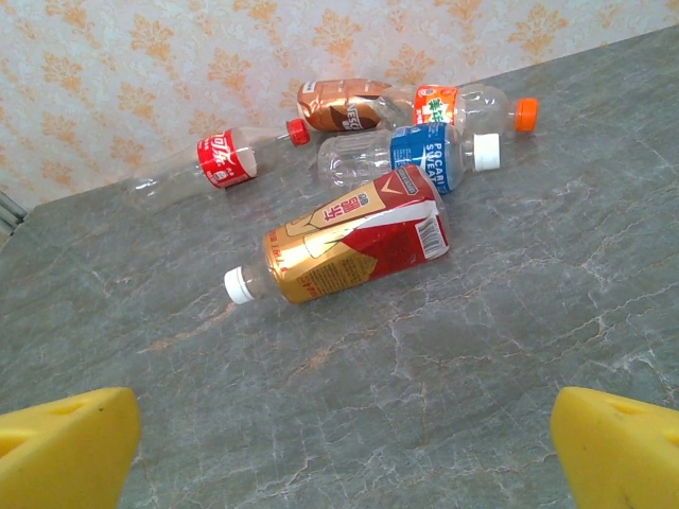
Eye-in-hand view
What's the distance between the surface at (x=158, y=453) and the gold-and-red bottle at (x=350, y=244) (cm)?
About 21.4cm.
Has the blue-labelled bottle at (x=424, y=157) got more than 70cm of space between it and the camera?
No.
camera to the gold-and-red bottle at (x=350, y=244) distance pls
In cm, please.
About 30.9cm.
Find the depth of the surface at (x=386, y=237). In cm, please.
About 30.8cm.
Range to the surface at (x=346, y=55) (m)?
About 0.492m.
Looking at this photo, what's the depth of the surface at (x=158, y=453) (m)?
About 0.310m.
